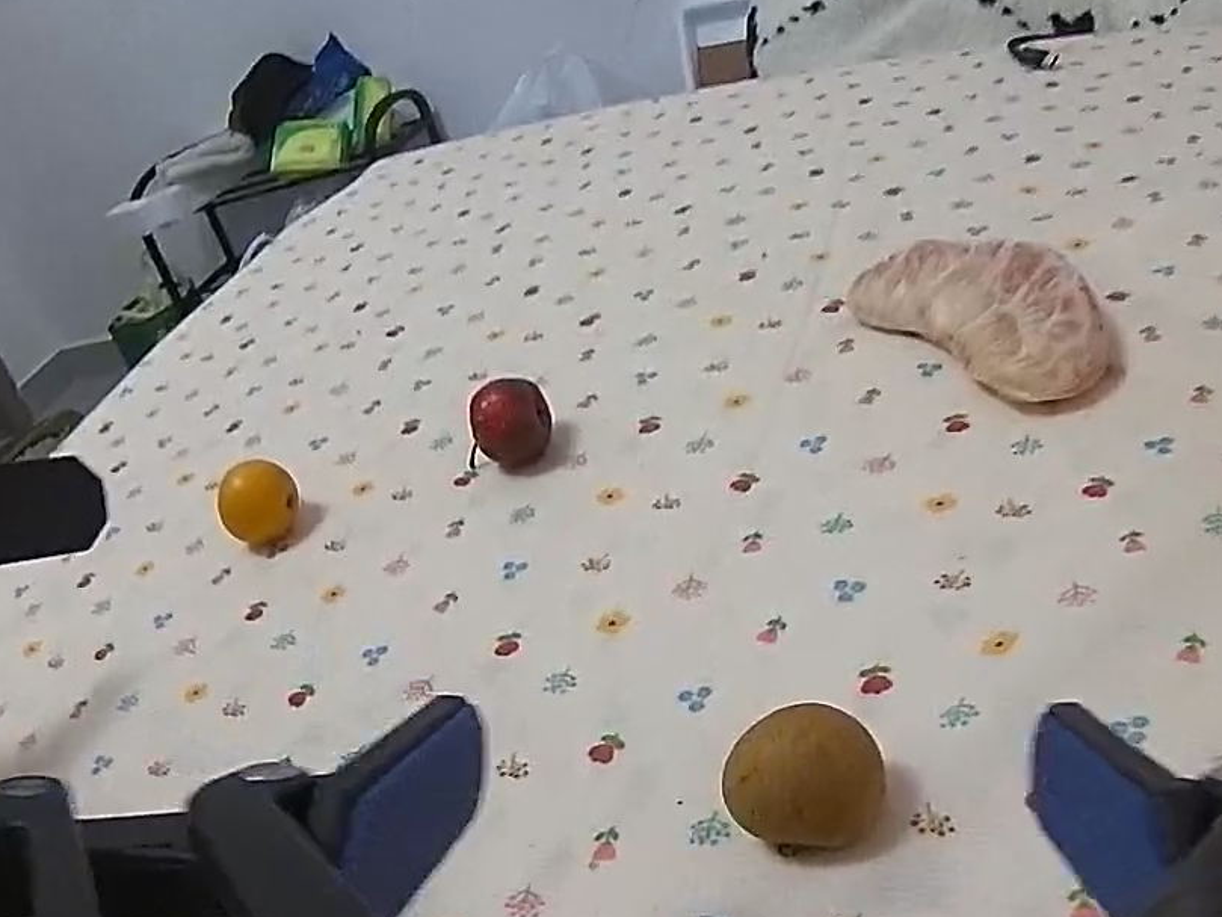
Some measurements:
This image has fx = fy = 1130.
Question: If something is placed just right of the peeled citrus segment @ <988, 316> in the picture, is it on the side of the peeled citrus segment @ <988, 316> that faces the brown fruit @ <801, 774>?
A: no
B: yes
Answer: A: no

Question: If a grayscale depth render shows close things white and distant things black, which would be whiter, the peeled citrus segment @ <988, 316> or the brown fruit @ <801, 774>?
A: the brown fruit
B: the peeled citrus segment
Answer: A: the brown fruit

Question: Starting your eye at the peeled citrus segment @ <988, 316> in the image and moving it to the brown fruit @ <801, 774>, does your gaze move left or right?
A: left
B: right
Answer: A: left

